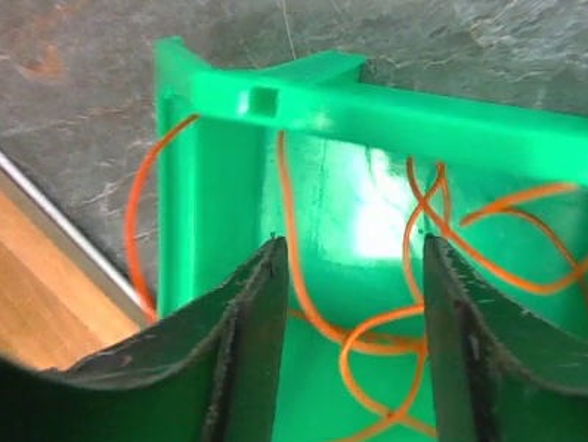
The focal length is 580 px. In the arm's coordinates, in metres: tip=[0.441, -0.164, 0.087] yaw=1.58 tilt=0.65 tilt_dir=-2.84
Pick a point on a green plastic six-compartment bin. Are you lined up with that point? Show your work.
Green plastic six-compartment bin: pixel (472, 127)
Going straight down, the gripper lands at: (392, 189)
Gap right in the image ≈ 0.029 m
Gap up in the image ≈ 0.037 m
Image right, in the arm's axes = (cos(yaw), sin(yaw)) = (cos(1.58), sin(1.58)) = (-0.009, 1.000)
Image up, in the arm's axes = (-sin(yaw), cos(yaw)) = (-1.000, -0.009)
Move = gap right × image right + gap up × image up = 0.029 × (-0.009, 1.000) + 0.037 × (-1.000, -0.009) = (-0.037, 0.029) m
Target = tip + move = (0.441, -0.164) + (-0.037, 0.029) = (0.404, -0.135) m
Length of the move = √((-0.037)² + 0.029²) = 0.047 m
Lined up (within 0.02 m)? 0.047 ≥ 0.02, so no
